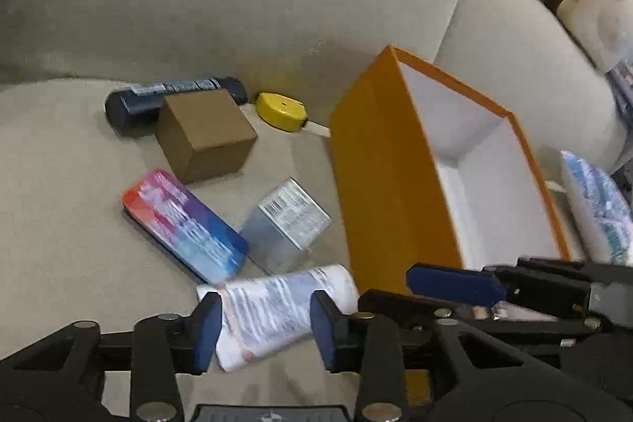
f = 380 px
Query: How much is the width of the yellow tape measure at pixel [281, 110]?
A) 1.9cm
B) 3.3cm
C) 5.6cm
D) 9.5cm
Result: C
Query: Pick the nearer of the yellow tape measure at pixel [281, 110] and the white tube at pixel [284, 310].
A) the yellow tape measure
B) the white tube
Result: B
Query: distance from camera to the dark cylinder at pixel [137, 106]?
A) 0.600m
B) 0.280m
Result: B
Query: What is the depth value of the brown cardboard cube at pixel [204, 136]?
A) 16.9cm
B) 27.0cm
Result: B
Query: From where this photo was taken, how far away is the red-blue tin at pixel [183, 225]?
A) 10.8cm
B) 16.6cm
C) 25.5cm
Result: C
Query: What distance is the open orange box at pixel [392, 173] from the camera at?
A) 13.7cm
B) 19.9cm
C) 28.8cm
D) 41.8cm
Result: C
